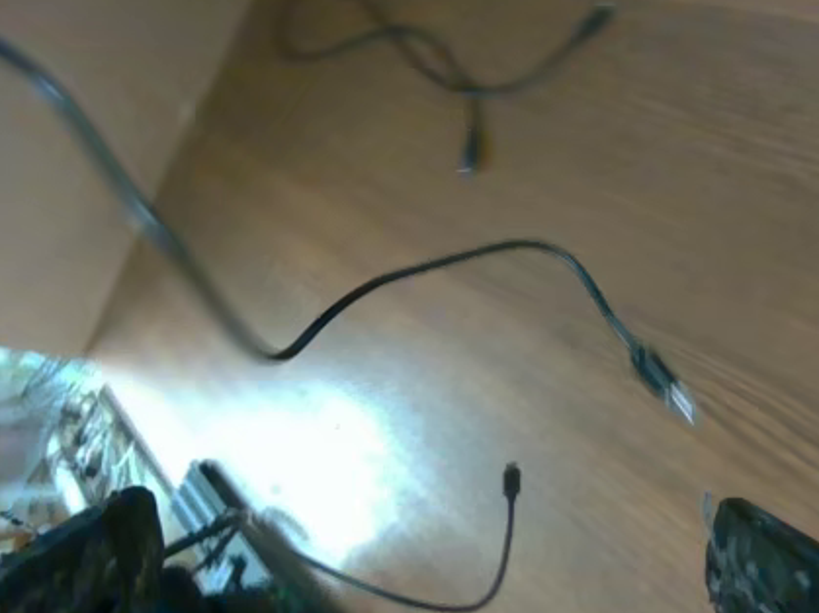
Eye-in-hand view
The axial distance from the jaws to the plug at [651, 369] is 0.307 meters.
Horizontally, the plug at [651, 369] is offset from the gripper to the right.
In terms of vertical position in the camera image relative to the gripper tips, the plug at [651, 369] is further up.
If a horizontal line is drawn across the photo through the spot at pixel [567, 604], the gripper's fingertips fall above it.
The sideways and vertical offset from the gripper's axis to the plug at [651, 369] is 0.144 meters right and 0.159 meters down.
